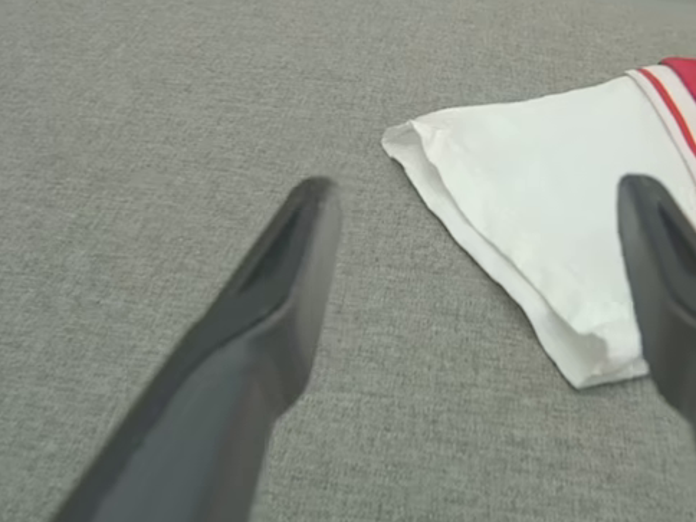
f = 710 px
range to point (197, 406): 2.9 inches.
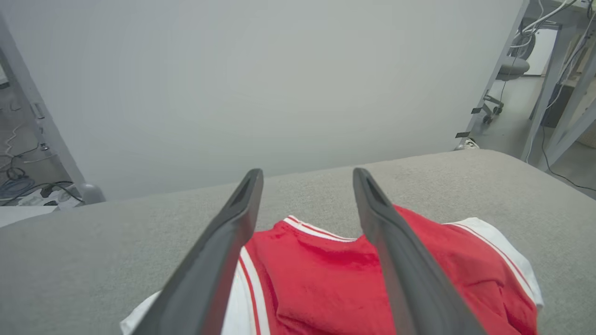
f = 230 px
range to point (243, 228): 3.1 inches.
